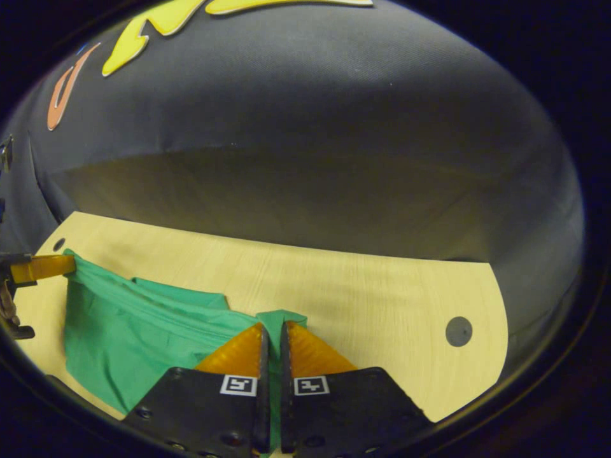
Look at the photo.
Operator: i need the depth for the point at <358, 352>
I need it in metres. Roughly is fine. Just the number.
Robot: 0.18
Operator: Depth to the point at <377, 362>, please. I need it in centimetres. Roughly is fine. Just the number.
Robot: 17
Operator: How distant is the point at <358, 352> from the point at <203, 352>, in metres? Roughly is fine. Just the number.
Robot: 0.17
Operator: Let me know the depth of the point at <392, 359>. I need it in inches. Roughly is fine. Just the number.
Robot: 7
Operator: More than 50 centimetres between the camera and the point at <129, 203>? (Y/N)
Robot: N.
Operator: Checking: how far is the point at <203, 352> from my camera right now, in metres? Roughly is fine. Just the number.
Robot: 0.16
